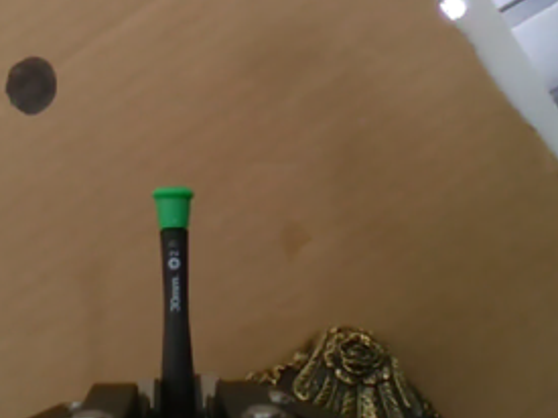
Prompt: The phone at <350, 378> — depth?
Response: 35.8 centimetres

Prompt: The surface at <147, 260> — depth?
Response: 36.5 centimetres

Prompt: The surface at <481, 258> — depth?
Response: 37.8 centimetres

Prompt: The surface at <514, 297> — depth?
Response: 37.9 centimetres

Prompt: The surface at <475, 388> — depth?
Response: 37.7 centimetres

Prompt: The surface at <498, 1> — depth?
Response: 38.7 centimetres

